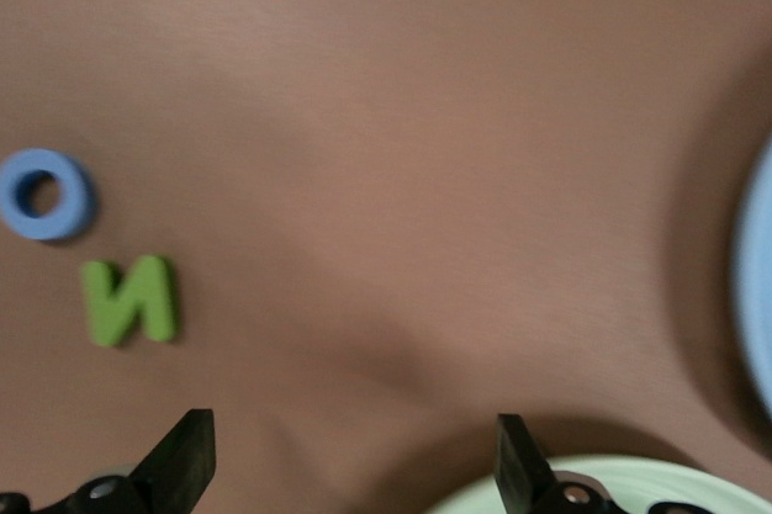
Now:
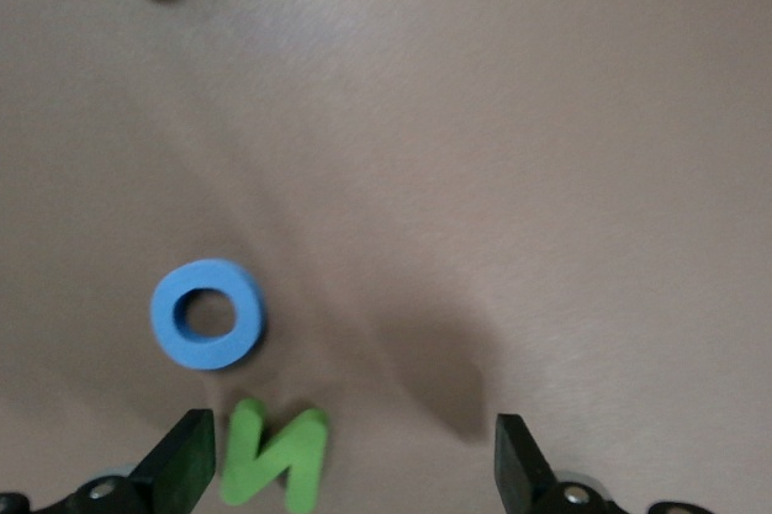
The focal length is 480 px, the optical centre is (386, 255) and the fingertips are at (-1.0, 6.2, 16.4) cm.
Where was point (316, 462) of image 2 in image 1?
[163, 291]
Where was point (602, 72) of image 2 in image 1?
out of view
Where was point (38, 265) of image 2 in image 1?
out of view
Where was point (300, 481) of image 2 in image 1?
[153, 310]
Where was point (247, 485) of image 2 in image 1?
[108, 325]
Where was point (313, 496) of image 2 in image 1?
[169, 320]
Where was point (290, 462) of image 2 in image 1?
[140, 297]
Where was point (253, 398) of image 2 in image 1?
[101, 259]
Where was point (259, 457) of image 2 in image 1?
[115, 300]
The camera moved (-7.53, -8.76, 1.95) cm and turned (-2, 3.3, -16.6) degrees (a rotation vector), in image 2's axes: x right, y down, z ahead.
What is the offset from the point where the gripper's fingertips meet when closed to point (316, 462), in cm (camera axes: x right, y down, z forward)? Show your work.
Same point in image 1: (163, 291)
Lens distortion: small
Without the rotation = (163, 291) rotated by (2, -3.3, 16.6) degrees = (130, 204)
Shift in y = 204 − 462 = -258 px
Pixels from centre = 204 − 255 = -51 px
Depth = (focal length × move down − pixels from centre × move ahead) ÷ shift = (480 × (-8.76) − (-51) × 1.95) ÷ (-258) = (-4204.8 − (-99.45)) ÷ (-258) = -4105.35 ÷ (-258) = 15.9 cm
Right of the camera = (x − centre x) × depth ÷ focal length = (316 − 386) × 15.9 ÷ 480 = -2.3 cm
Down from the camera = (y − centre y) × depth ÷ focal length = (462 − 255) × 15.9 ÷ 480 = 6.9 cm
From the fingertips = (right, down, depth) − fingertips = (-2.3, 6.9, 15.9) − (-1.0, 6.2, 16.4) = (-1.3, 0.7, -0.5) cm
If I closed now, would that point be between the fingertips? yes
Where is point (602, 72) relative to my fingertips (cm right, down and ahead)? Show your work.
Same point in image 1: out of view, so can't triangulate
Depth ≈ 14.9 cm
Right of the camera ≈ 6.8 cm
Down from the camera ≈ -5.8 cm
From the fingertips = (right, down, depth) − fingertips = (6.8, -5.8, 14.9) − (-1.0, 6.2, 16.4) = (7.8, -12.0, -1.5) cm
If I closed now, would that point be between the fingertips? no
